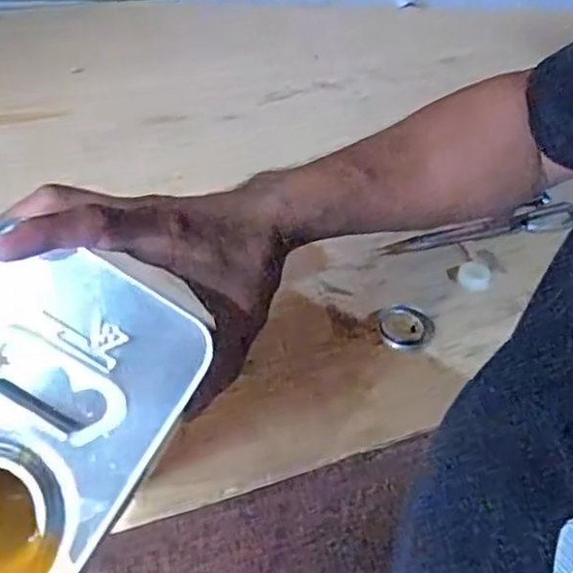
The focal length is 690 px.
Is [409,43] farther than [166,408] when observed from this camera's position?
Yes

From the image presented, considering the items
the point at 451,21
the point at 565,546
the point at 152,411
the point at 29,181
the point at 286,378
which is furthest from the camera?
the point at 451,21

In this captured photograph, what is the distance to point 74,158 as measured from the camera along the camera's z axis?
882 mm

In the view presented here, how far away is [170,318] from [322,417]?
0.308 m

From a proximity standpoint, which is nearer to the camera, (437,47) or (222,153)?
(222,153)

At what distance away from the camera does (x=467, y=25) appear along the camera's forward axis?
1.274m

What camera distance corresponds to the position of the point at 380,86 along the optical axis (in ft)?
3.491

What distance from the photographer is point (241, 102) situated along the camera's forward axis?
0.987 meters

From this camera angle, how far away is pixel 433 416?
574 mm

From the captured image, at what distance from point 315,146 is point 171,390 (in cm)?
72.4

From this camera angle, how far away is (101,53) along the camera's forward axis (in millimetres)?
1069

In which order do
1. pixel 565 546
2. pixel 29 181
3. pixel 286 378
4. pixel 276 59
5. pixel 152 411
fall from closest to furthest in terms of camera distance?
1. pixel 565 546
2. pixel 152 411
3. pixel 286 378
4. pixel 29 181
5. pixel 276 59

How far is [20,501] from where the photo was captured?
1.013 ft

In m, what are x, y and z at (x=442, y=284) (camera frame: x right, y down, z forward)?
(0.162, -0.002, 0.705)

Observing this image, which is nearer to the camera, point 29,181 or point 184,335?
point 184,335

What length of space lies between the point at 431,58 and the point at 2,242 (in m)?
1.026

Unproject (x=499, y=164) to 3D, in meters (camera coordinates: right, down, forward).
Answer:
(0.132, -0.075, 0.415)

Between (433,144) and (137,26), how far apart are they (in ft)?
2.927

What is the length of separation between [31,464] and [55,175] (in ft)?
2.068

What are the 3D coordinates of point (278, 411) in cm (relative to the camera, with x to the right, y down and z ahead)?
(-0.6, 10.5, 58.6)

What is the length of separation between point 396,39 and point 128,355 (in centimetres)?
107.4

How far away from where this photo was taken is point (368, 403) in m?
0.593

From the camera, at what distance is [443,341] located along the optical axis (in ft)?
2.109
